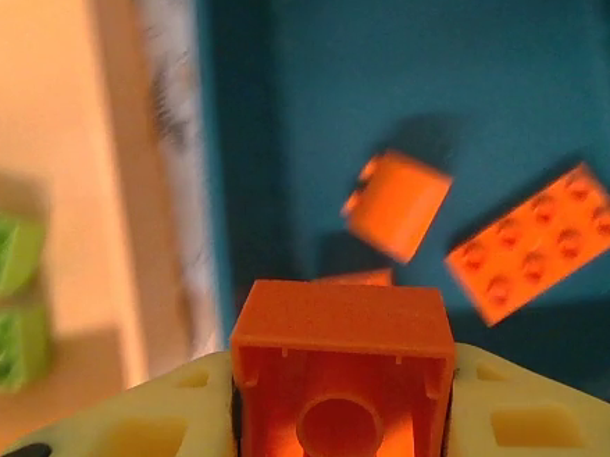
**Question:** From this photo, how wide is the orange lego at [569, 222] in cm?
**Answer:** 3.2

**Question:** Estimate the distance from the camera to the orange container at [15, 107]. (in cm)
**Answer:** 26.2

**Question:** From end to end, how long is the orange lego at [569, 222] in cm?
**Answer:** 6.5

**Question:** So how far is the orange lego at [569, 222] from the orange container at [15, 107] in cm?
**Answer:** 25.6

